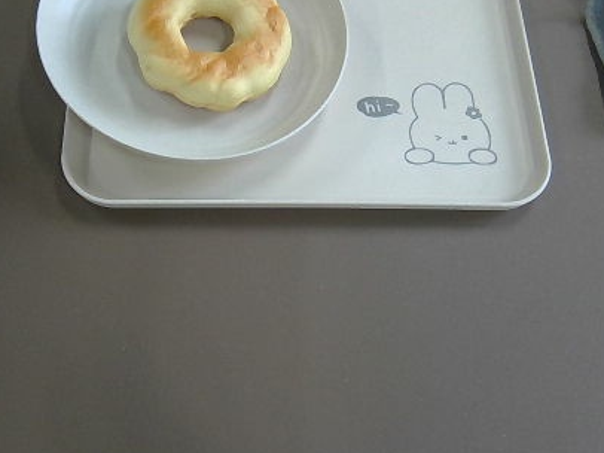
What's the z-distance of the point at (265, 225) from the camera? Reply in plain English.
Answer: Seen from the camera, the point at (265, 225) lies at a depth of 42.7 cm.
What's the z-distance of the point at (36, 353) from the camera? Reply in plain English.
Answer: Seen from the camera, the point at (36, 353) lies at a depth of 37.9 cm.
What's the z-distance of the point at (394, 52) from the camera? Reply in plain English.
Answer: Seen from the camera, the point at (394, 52) lies at a depth of 48.9 cm.
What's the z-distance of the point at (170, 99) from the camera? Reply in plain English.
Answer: Seen from the camera, the point at (170, 99) lies at a depth of 44.5 cm.
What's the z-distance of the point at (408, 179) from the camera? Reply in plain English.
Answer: Seen from the camera, the point at (408, 179) lies at a depth of 44.7 cm.
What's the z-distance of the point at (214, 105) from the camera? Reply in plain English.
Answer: Seen from the camera, the point at (214, 105) lies at a depth of 43.2 cm.
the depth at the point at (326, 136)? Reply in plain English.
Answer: The distance from the camera to the point at (326, 136) is 45.4 cm.
